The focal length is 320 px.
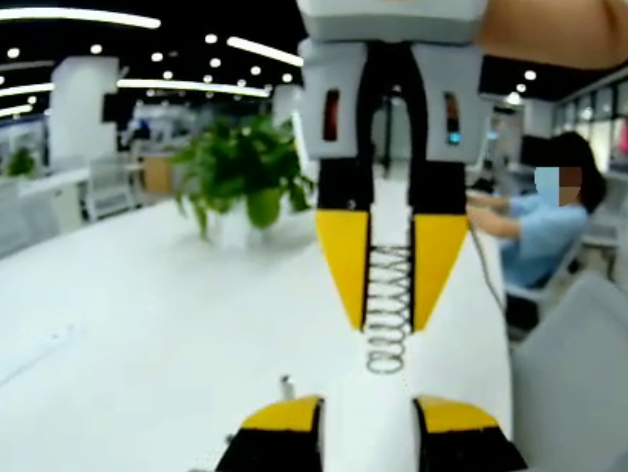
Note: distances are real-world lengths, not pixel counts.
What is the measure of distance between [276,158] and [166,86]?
5.79 meters

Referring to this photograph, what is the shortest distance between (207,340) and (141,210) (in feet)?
2.88

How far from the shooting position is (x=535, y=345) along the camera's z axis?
31.9 centimetres

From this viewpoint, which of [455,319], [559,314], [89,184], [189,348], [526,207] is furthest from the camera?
[89,184]

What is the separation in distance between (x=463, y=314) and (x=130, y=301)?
554 mm

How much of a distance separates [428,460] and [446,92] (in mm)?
134

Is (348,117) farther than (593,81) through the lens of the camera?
No

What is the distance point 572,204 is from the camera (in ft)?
2.63

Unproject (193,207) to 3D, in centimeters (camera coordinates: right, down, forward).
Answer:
(-28.1, -6.6, 72.1)

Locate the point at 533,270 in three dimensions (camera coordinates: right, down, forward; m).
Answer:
(0.685, 0.107, 0.851)

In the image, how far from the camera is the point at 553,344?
0.934 ft

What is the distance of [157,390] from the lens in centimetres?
31.1

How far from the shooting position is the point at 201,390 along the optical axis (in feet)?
1.05

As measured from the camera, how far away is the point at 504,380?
310mm

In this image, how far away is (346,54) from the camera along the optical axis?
0.425 ft

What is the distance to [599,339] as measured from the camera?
0.22 meters

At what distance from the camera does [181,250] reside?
0.72 m

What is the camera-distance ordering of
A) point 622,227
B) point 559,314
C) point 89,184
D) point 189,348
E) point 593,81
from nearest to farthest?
point 559,314 → point 189,348 → point 622,227 → point 89,184 → point 593,81

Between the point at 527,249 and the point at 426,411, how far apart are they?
0.93 m

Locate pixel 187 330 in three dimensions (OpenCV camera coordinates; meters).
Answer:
(-0.184, 0.131, 0.428)

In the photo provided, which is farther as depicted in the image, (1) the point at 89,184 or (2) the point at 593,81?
(2) the point at 593,81

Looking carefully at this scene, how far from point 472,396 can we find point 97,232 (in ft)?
3.42

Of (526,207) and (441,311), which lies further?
(526,207)
